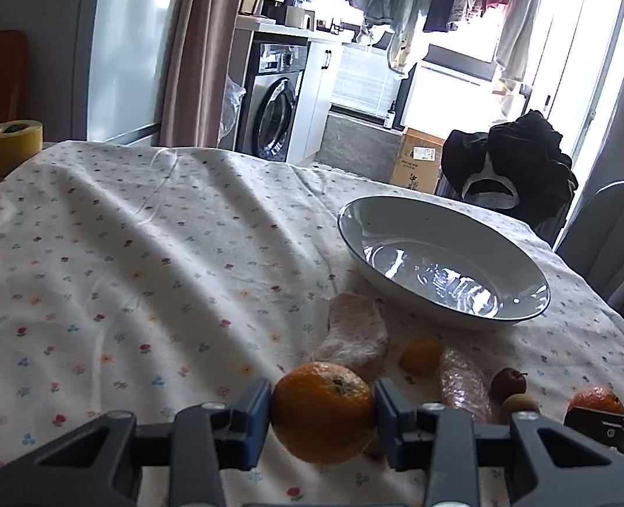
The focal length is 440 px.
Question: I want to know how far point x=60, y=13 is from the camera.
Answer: About 78.5 centimeters.

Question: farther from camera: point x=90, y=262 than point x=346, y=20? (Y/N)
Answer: N.

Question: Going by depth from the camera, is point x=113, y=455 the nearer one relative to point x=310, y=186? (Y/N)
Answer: Y.

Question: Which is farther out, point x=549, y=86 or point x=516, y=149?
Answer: Point x=549, y=86.

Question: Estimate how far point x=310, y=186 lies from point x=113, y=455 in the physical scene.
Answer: About 48.7 centimeters.

